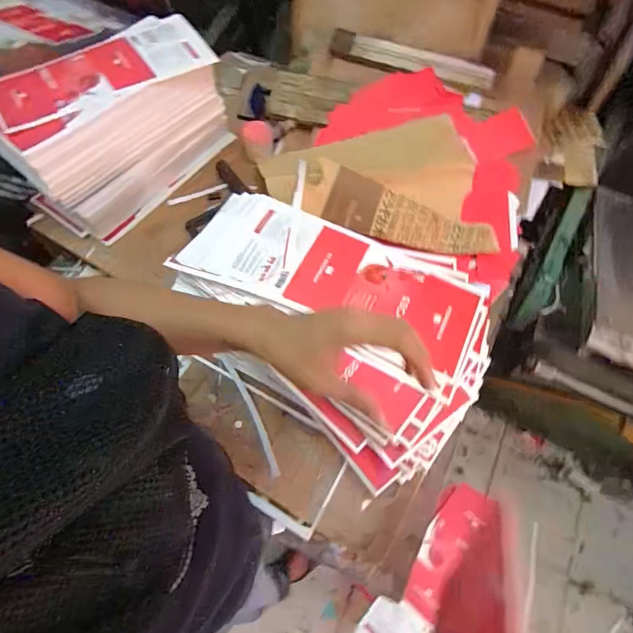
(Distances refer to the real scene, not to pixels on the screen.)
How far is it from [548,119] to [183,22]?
0.98m

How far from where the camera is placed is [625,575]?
4.865ft

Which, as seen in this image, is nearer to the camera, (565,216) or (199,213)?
(199,213)

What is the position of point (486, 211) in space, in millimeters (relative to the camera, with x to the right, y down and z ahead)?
(402, -247, 1004)

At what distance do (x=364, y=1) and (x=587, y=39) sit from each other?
1.787ft

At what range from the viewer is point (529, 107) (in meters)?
1.17

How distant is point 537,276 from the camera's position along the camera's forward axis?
1.03 metres

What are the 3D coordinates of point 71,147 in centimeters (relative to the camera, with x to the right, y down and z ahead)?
(-43.2, -29.8, 74.4)

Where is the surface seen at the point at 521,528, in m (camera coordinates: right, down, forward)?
(0.736, 0.762, 1.521)

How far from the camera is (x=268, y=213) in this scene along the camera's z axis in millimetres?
700

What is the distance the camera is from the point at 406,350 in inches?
12.35

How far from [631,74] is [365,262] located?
0.93 metres

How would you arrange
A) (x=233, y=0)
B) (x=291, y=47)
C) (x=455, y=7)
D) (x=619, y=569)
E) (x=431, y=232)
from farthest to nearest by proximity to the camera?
(x=619, y=569) → (x=233, y=0) → (x=291, y=47) → (x=455, y=7) → (x=431, y=232)

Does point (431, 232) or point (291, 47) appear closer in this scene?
point (431, 232)

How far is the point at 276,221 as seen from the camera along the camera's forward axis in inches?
27.21

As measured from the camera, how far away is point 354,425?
603 millimetres

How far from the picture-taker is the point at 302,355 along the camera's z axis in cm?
32.9

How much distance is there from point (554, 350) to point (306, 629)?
111.0cm

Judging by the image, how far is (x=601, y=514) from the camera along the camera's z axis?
5.273 ft

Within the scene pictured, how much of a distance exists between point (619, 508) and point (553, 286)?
3.713 feet

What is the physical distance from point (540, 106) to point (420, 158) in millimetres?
518

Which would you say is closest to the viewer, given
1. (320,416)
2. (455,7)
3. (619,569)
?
(320,416)

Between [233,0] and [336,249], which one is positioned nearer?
[336,249]
